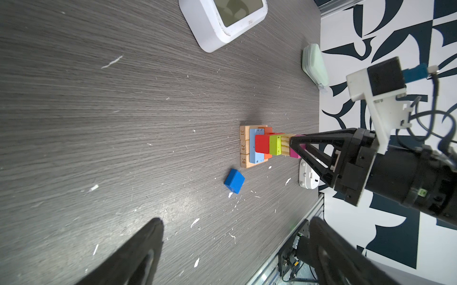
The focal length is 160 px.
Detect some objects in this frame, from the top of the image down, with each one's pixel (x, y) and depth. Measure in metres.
- white digital clock: [214, 24]; 0.193 m
- wooden block: [244, 131]; 0.292 m
- red block: [262, 142]; 0.283 m
- wooden block: [244, 146]; 0.295 m
- light blue block: [255, 157]; 0.297 m
- wooden block: [245, 163]; 0.299 m
- blue cube: [235, 180]; 0.274 m

